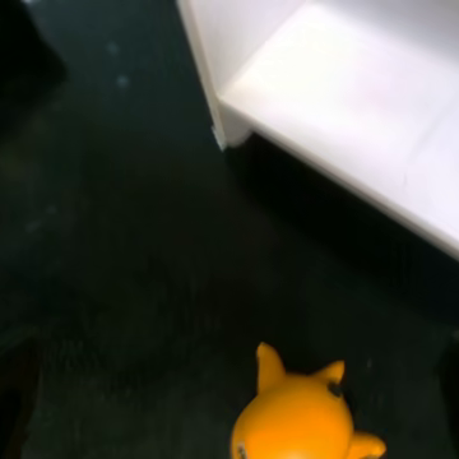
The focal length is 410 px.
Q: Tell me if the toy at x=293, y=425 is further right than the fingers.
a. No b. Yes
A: b
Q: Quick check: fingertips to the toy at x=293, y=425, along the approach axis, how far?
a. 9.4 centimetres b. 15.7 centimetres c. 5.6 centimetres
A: a
